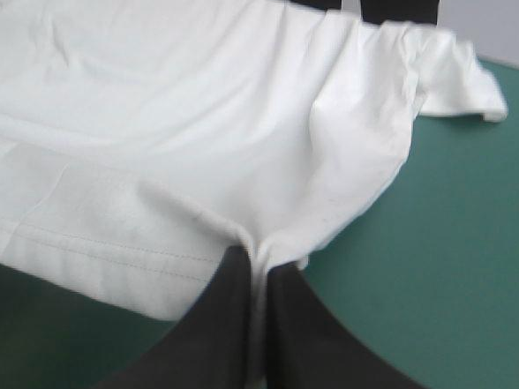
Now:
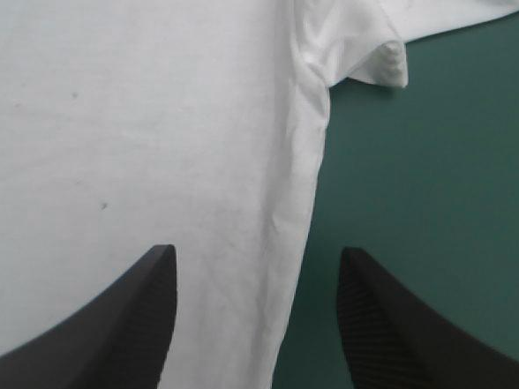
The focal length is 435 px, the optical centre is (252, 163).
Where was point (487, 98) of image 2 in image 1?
[469, 192]
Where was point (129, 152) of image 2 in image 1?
[279, 198]
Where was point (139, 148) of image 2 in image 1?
[284, 197]
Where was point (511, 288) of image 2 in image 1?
[479, 291]
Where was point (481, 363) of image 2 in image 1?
on the gripper
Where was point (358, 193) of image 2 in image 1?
[398, 233]
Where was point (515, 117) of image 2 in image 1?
[483, 203]
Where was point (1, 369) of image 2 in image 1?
on the gripper
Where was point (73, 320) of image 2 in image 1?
on the gripper
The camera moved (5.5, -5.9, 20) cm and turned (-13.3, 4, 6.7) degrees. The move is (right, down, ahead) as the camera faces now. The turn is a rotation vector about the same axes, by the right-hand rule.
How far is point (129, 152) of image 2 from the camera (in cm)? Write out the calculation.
In image 1: (279, 198)
Lens distortion: small
Without the rotation = (279, 198) rotated by (13.3, -4, -6.7) degrees = (247, 95)
Disparity in x = 247 - 129 = 118 px
Pixels from centre = 247 - 252 = -5 px
Depth = (focal length × move right - pixels from centre × move ahead) / disparity = (435 × 5.5 - (-5) × 20) / 118 = (2392.5 - (-100)) / 118 = 2492.5 / 118 = 21.1 cm
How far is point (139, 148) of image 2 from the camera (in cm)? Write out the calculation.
In image 1: (284, 197)
Lens distortion: small
Without the rotation = (284, 197) rotated by (13.3, -4, -6.7) degrees = (251, 93)
Disparity in x = 251 - 139 = 112 px
Pixels from centre = 251 - 252 = -1 px
Depth = (focal length × move right - pixels from centre × move ahead) / disparity = (435 × 5.5 - (-1) × 20) / 112 = (2392.5 - (-20)) / 112 = 2412.5 / 112 = 21.5 cm
